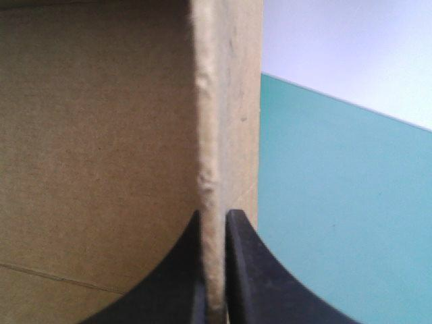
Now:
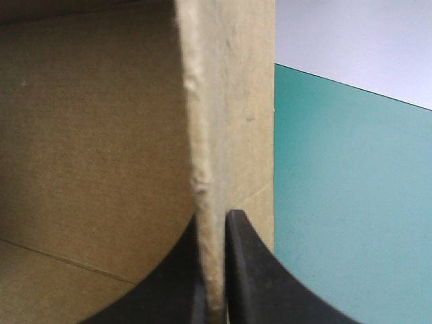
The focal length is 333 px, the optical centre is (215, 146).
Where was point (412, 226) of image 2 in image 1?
[311, 194]
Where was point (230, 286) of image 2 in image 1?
on the gripper
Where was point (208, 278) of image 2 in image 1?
moved
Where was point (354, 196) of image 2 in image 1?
[264, 170]
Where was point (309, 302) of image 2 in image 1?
on the gripper
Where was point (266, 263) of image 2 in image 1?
on the gripper
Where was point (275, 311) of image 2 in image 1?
on the gripper
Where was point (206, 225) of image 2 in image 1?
moved
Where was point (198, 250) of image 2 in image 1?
on the gripper
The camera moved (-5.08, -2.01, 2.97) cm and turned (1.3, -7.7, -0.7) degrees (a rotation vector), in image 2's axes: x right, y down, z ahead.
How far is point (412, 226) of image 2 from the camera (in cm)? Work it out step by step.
Same point in image 1: (311, 194)
Lens distortion: small
Without the rotation = (311, 194) rotated by (-1.3, 7.7, 0.7) degrees = (362, 206)
Parallax in x = 362 - 412 = -50 px
Pixels from centre = 362 - 215 = 147 px
Depth = (focal length · move right - pixels from centre · move ahead) / parallax = (333 · (-5.08) - 147 · 2.97) / (-50) = (-1691.64 - 436.59) / (-50) = -2128.23 / (-50) = 42.6 cm
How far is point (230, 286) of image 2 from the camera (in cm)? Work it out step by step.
Same point in image 1: it moves with the camera, so can't triangulate
Depth ≈ 9.5 cm
